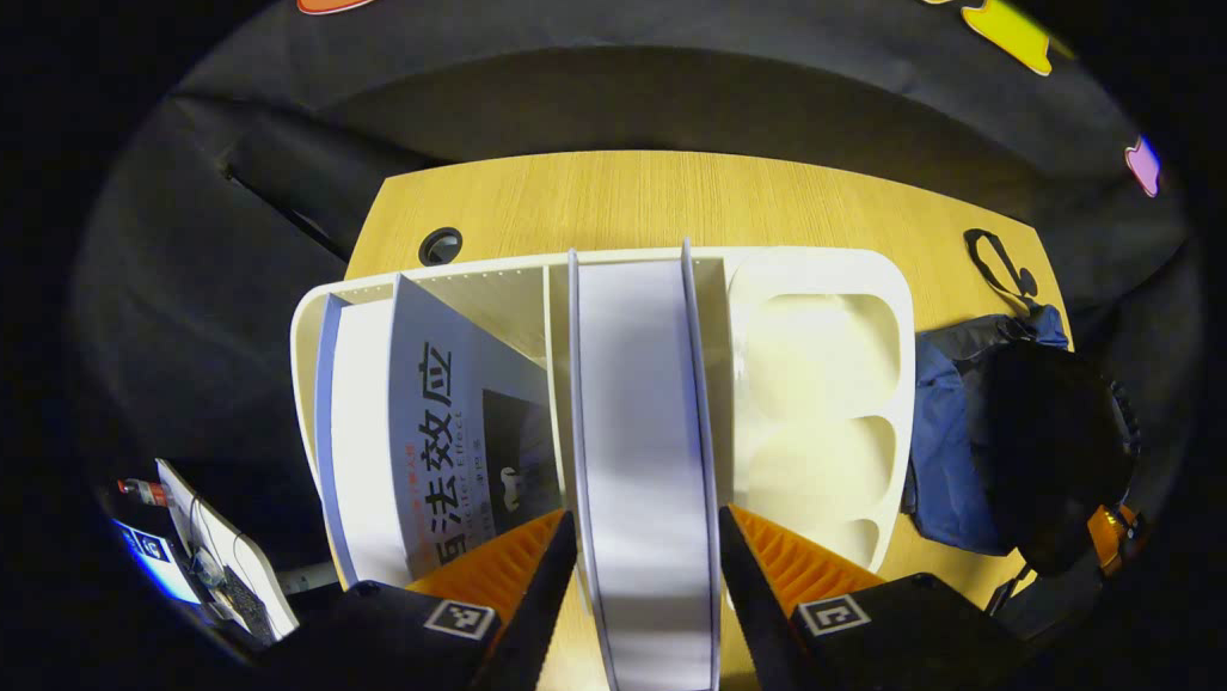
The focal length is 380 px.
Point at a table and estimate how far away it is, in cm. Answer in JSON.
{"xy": [630, 196], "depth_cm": 39.2}
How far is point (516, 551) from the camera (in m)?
0.11
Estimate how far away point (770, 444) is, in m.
0.17
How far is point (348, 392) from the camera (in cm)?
8.8
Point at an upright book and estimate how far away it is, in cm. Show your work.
Position in the image: (644, 459)
Edges: (575, 478), (713, 472)
Size in pixels = √((713 − 575)² + (478 − 472)²) = 138 px
True size ≈ 4.4 cm
Depth = focal length × true size / size in pixels = 380 × 4.4 / 138 = 12.1 cm
